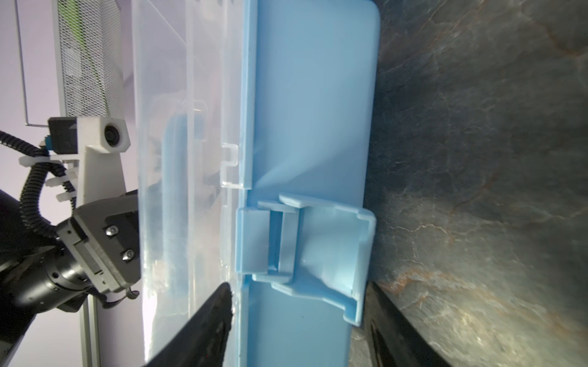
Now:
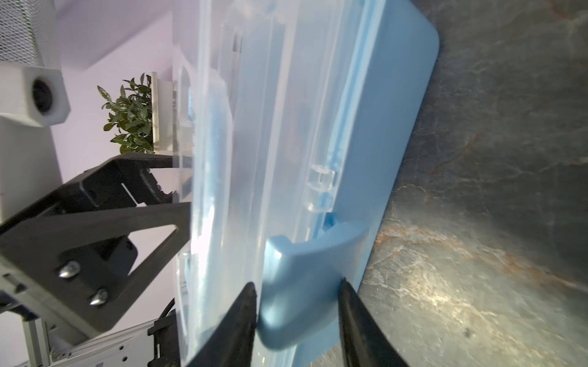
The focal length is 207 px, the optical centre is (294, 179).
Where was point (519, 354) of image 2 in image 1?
out of view
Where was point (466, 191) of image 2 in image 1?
[490, 234]
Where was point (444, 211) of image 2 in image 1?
[468, 255]
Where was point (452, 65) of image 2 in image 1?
[459, 104]
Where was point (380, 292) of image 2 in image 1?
hidden
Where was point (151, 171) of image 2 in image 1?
moved
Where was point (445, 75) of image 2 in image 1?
[453, 113]
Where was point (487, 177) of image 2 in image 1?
[511, 220]
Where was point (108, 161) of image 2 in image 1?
moved
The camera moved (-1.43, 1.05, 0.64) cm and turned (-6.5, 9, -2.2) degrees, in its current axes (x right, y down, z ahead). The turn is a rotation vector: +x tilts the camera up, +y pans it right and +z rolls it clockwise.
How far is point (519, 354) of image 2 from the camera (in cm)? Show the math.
In image 1: out of view, so can't triangulate
Depth by eye ≈ 9.7 cm
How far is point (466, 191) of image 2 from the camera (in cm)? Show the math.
In image 1: (490, 234)
Lens distortion: small
Without the rotation = (490, 234) rotated by (6.5, -9, 2.2) degrees = (431, 210)
Parallax in x = 431 - 466 = -35 px
Pixels from centre = 431 - 294 = 137 px
Depth = (focal length × move right - pixels from centre × move ahead) / parallax = (207 × (-1.43) - 137 × 0.64) / (-35) = (-296.01 - 87.68) / (-35) = -383.69 / (-35) = 11.0 cm
